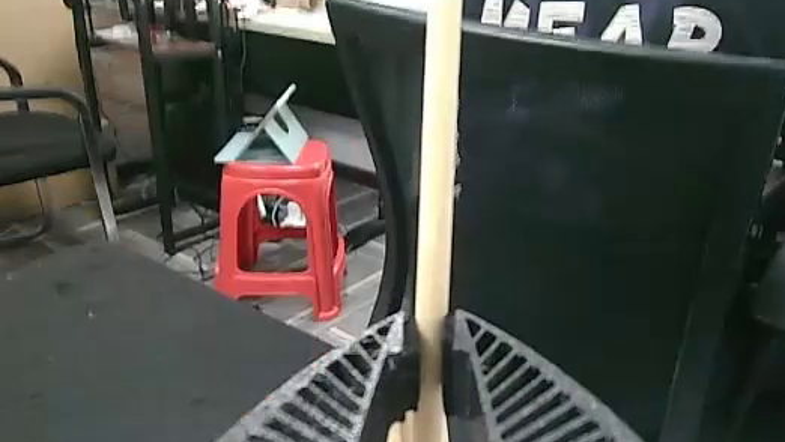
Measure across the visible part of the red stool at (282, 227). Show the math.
Real size: about 29.0 cm
Edge pixels: (220, 223), (337, 231)
Size in pixels = sqrt((337 - 220)^2 + (231 - 223)^2) = 117 px
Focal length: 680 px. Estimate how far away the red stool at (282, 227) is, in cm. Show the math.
Distance from the camera = focal length * real size / size in pixels = 680 * 29.0 / 117 = 168.5 cm
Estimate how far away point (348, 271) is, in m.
2.027
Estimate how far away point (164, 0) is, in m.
1.857
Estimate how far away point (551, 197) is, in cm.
62.2
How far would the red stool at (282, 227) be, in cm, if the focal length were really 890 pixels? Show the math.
Distance from the camera = focal length * real size / size in pixels = 890 * 29.0 / 117 = 220.6 cm
